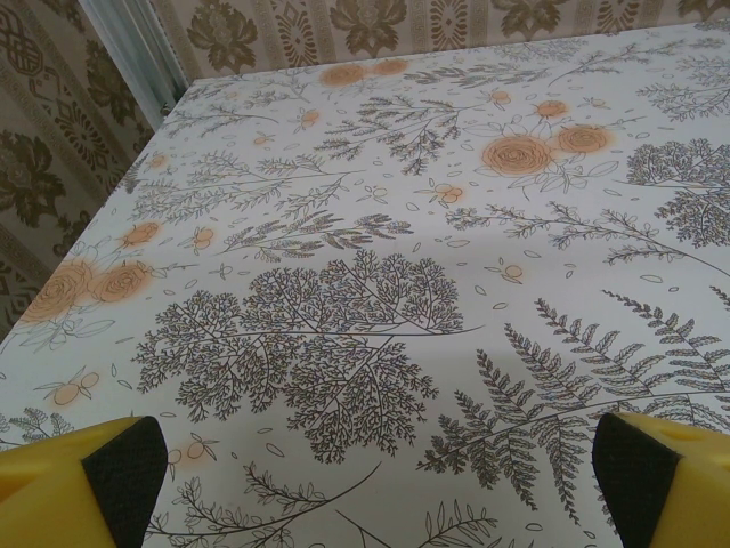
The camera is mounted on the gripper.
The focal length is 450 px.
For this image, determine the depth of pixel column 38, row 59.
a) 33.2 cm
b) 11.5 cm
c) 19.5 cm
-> a
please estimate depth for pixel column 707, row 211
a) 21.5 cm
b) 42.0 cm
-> a
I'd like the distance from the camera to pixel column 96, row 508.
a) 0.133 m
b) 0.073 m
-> b
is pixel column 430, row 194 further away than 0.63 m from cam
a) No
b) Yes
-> a
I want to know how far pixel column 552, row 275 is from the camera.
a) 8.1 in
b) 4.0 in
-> a
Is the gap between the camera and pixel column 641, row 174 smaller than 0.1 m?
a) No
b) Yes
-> a
